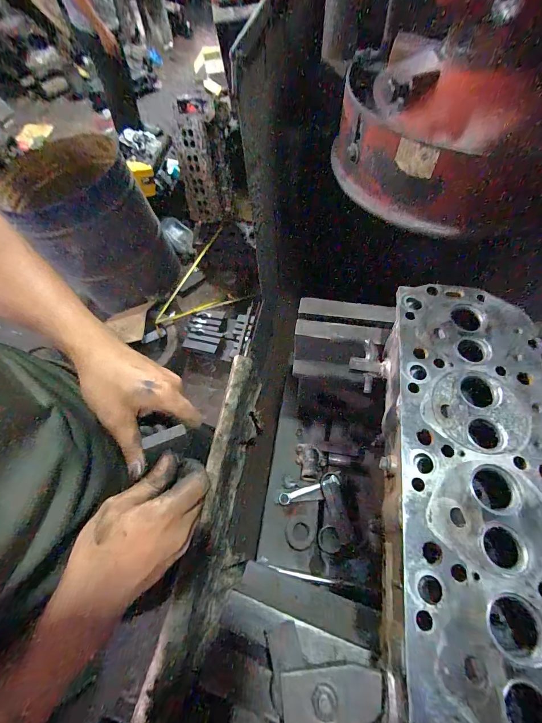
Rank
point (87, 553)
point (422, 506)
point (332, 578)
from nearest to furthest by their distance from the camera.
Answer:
point (87, 553) → point (422, 506) → point (332, 578)

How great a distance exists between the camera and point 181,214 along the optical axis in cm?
194.5

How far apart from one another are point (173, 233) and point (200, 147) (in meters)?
0.55

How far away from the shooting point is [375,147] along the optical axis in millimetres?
427

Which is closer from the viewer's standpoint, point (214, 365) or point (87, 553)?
point (87, 553)

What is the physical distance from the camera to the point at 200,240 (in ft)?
6.54

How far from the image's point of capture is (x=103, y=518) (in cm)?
25.9

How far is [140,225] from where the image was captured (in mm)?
1780

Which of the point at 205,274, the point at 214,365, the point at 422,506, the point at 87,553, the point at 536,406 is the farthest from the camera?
the point at 205,274

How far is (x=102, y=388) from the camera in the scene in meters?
0.29

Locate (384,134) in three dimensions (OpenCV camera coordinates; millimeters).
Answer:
(152, -307, 411)

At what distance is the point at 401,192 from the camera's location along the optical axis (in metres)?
0.43

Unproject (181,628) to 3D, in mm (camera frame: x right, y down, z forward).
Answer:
(-156, 468, 586)

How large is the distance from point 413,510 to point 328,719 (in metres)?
0.17

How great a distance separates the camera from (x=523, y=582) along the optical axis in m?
0.26

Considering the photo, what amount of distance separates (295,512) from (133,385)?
22.15 inches

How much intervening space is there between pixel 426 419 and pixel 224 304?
5.015 ft

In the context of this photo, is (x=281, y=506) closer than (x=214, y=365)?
Yes

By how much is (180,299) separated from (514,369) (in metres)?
1.86

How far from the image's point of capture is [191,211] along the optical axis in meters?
1.90

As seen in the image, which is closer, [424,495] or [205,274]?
[424,495]

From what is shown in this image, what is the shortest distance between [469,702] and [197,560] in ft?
1.61

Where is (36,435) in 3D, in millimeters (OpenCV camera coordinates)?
(-189, 59, 264)
